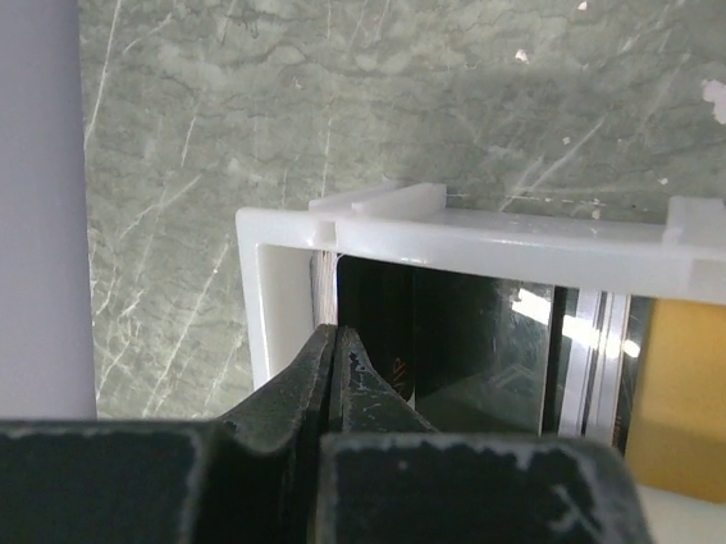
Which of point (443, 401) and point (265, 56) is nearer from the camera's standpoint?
point (443, 401)

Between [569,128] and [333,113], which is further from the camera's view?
[333,113]

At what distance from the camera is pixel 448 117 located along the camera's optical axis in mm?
194

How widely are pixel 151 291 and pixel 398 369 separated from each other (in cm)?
20.0

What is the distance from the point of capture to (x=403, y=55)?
0.197 m

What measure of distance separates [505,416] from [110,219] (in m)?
0.276

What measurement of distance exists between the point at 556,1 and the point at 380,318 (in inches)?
4.80

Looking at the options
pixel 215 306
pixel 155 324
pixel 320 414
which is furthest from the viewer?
pixel 155 324

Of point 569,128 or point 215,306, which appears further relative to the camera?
point 215,306

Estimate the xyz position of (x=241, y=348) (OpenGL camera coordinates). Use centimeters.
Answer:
(-7.2, -4.5, -29.5)

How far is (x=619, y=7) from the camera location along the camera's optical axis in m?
0.156

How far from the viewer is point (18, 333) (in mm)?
357

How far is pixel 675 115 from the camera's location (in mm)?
156

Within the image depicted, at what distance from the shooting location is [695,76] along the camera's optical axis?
151 mm

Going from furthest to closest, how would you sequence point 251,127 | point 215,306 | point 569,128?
1. point 215,306
2. point 251,127
3. point 569,128

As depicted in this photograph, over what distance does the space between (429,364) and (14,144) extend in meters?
0.291

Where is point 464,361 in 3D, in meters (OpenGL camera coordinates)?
(0.041, -0.036, -0.202)

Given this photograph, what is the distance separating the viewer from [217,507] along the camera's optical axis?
0.122 ft

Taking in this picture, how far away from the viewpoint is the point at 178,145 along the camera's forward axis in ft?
0.910

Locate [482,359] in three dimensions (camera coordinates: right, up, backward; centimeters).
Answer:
(4.7, -3.4, -19.8)

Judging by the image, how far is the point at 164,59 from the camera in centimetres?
26.6

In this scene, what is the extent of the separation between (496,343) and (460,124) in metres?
0.085
